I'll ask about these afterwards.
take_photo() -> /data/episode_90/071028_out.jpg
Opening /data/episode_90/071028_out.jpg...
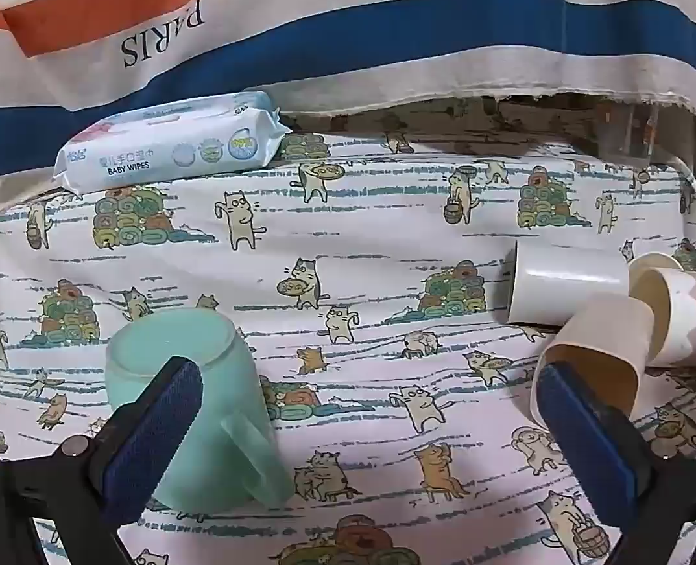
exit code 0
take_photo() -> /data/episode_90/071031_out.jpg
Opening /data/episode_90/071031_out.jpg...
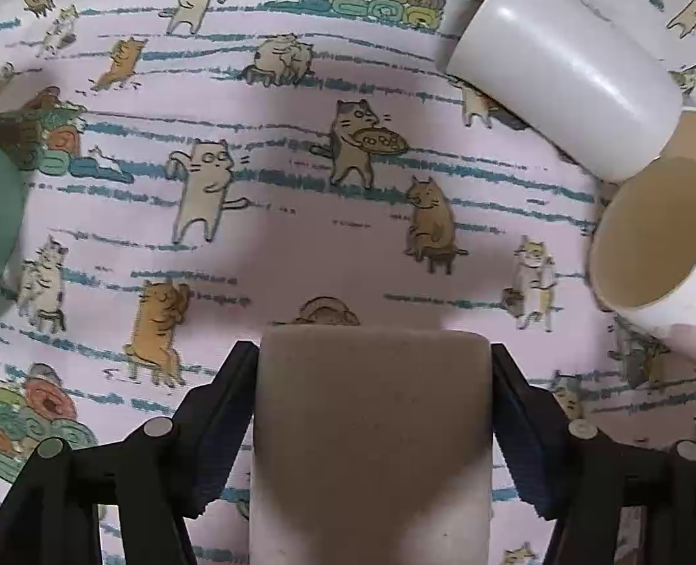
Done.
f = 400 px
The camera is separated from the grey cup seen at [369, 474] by 0.083 metres.
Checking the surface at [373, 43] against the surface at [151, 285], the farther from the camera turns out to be the surface at [373, 43].
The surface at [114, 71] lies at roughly 0.170 metres from the camera.
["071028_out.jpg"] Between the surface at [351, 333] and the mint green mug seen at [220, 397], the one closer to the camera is the mint green mug seen at [220, 397].
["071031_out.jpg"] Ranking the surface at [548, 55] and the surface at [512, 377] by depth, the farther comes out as the surface at [548, 55].
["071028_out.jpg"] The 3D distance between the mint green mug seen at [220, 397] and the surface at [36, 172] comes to 0.331 metres.
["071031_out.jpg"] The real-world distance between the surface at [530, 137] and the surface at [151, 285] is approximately 0.205 metres.
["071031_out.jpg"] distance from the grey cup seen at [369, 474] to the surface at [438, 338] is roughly 0.037 metres
